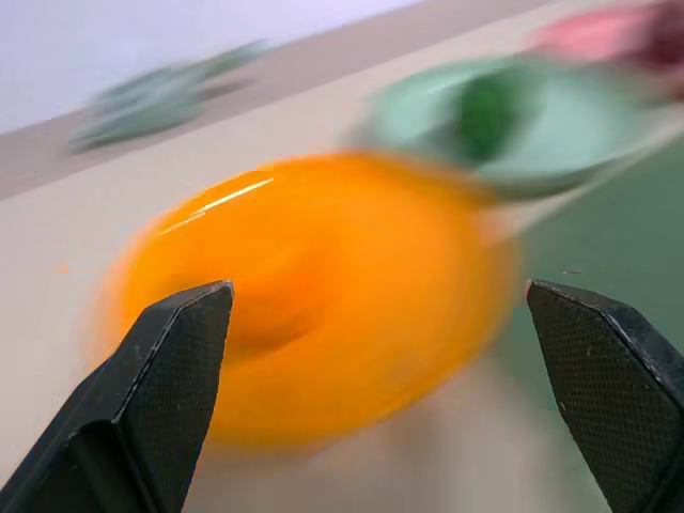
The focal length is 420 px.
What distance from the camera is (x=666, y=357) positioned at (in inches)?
2.55

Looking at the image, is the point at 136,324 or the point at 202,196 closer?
the point at 136,324

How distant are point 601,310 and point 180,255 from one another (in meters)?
0.223

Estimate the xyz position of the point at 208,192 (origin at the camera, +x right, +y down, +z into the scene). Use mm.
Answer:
(-87, -43, 276)

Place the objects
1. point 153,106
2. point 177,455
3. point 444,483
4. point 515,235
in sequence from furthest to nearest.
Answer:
point 153,106
point 515,235
point 444,483
point 177,455

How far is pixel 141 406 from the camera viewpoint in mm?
60

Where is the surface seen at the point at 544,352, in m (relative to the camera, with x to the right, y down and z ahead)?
(0.046, 0.021, 0.094)

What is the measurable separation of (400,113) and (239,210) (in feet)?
0.533

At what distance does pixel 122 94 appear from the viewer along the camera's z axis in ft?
1.643

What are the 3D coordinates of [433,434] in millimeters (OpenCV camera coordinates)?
(34, 66, 156)

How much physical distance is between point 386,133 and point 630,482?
0.964 ft

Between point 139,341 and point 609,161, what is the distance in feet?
0.965

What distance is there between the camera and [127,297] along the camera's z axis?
216 mm

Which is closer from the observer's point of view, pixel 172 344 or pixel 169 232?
pixel 172 344

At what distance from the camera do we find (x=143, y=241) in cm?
24.5

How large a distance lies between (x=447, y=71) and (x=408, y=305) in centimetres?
26.9

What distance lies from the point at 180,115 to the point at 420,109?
25.2cm

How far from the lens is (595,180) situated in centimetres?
25.9

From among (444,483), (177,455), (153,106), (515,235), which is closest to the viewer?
(177,455)

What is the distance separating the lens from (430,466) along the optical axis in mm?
149

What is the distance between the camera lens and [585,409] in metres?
0.078

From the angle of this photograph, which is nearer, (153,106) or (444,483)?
(444,483)

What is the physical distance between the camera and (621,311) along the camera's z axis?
7.4cm
